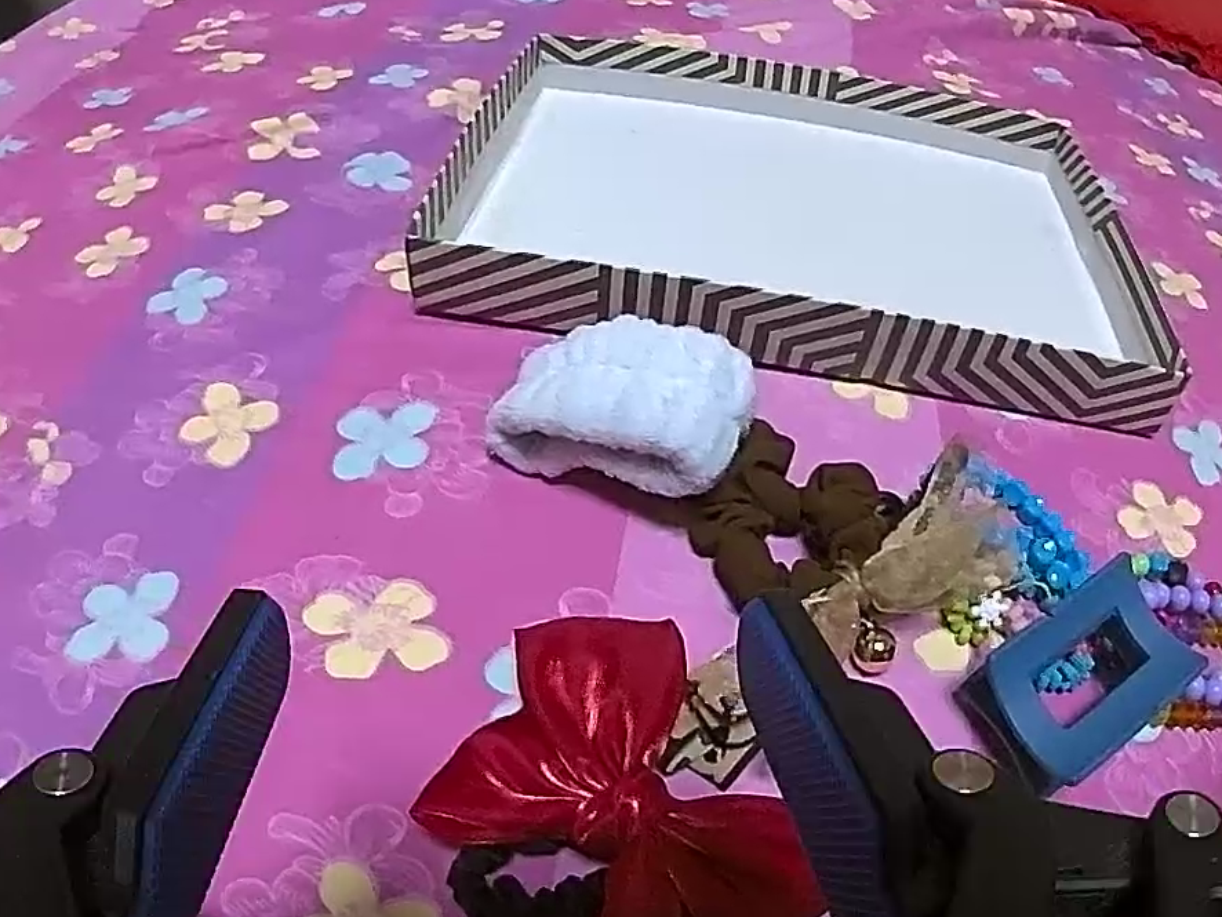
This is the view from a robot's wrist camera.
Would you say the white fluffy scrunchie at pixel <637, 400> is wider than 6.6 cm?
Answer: nope
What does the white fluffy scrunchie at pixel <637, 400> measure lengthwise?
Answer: roughly 7.5 cm
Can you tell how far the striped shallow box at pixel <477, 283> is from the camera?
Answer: roughly 33.1 cm
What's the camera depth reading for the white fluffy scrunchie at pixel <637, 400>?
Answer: roughly 24.9 cm
